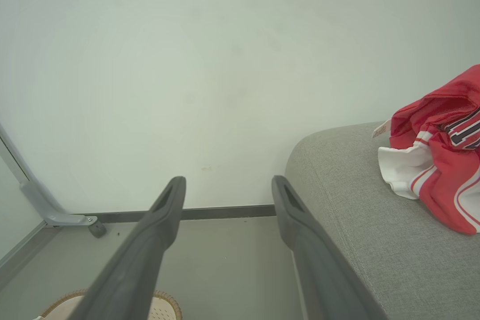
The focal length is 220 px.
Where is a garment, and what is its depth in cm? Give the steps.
Pixel: (454, 147)
Edges: (447, 83), (447, 226)
Apparent span = 226 - 83 = 143 px
Physical span ≈ 15.0 cm
Depth = focal length · physical span / apparent span = 220 · 15.0 / 143 = 23.1 cm
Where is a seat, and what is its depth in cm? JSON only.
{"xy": [352, 214], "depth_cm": 27.7}
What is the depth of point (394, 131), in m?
0.31
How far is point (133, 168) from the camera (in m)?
0.69
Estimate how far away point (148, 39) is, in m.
0.49
